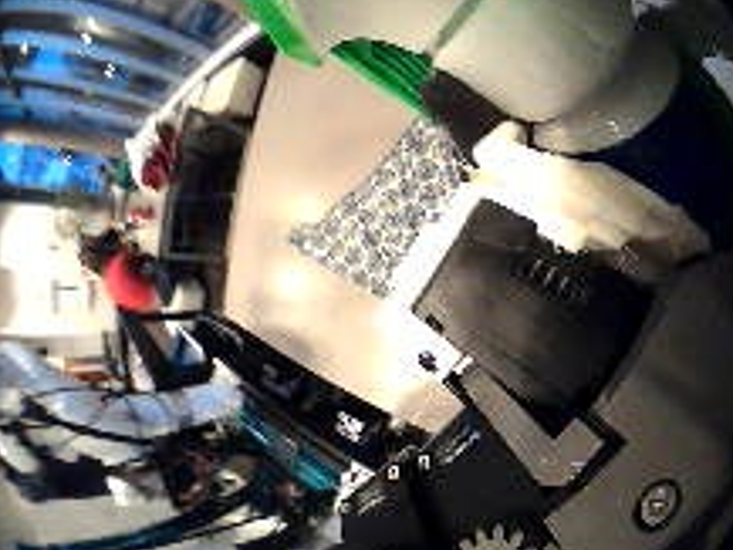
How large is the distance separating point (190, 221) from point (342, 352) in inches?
99.10

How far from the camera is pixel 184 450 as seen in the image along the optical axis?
0.450 meters

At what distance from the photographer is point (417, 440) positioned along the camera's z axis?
28.53 inches

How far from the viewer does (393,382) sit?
16.30 inches

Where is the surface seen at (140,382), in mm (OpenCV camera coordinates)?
(-769, 386, 638)

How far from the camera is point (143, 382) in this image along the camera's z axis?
62.1cm

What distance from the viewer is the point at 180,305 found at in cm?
174.5

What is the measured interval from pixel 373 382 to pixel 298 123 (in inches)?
23.79

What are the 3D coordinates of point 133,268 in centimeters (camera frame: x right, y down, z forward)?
(-170.0, -3.8, 142.3)

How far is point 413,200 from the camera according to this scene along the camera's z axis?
361mm

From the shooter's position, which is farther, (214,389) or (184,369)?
(184,369)

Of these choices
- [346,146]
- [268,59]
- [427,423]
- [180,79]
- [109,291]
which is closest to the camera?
[427,423]

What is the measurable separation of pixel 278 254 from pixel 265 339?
213 millimetres

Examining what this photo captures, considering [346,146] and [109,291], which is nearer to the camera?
[346,146]

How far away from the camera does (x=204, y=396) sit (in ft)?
1.656

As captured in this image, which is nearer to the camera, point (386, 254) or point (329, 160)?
point (386, 254)

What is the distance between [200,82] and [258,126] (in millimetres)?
2499

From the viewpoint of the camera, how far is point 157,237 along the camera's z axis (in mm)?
1173

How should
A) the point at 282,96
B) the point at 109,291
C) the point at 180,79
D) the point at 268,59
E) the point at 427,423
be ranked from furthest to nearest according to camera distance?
the point at 180,79
the point at 268,59
the point at 109,291
the point at 282,96
the point at 427,423

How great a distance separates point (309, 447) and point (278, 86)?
92.6cm

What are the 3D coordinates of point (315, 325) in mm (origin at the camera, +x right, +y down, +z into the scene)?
(-101, 103, 504)

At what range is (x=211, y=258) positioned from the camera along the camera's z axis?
144.9 centimetres

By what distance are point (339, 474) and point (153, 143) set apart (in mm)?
1833
